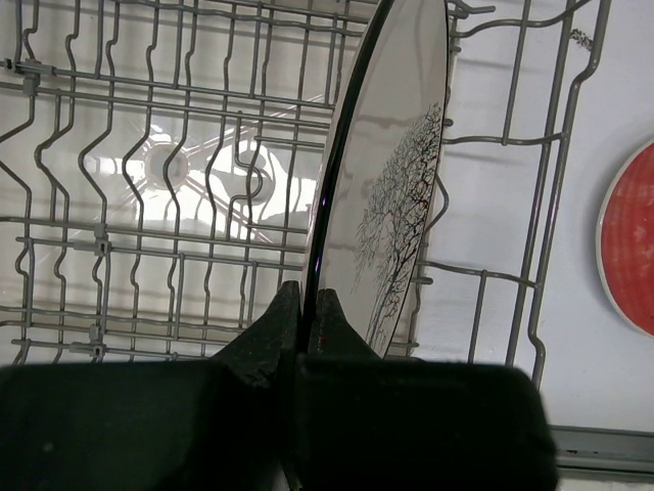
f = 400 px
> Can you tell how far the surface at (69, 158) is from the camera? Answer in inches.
Roughly 12.4 in from the viewpoint.
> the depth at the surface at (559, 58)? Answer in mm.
Somewhere near 374 mm.
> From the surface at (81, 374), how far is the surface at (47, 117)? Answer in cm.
My estimate is 35.8 cm.
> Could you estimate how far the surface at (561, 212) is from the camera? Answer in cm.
Roughly 39.4 cm from the viewpoint.
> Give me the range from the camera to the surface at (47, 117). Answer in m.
Its depth is about 0.310 m.
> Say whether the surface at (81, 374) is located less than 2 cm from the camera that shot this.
No.
